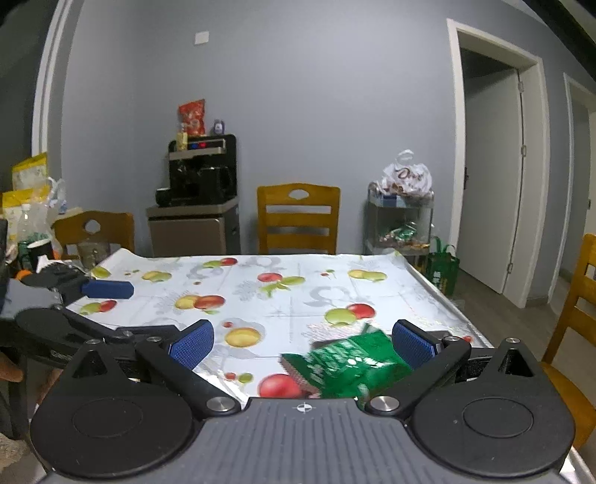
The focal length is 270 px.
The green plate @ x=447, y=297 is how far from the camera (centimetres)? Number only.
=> Not in the image
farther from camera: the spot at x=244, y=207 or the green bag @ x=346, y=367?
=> spot at x=244, y=207
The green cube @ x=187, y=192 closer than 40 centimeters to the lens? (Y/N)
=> No green cube in this image
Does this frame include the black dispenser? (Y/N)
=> Y
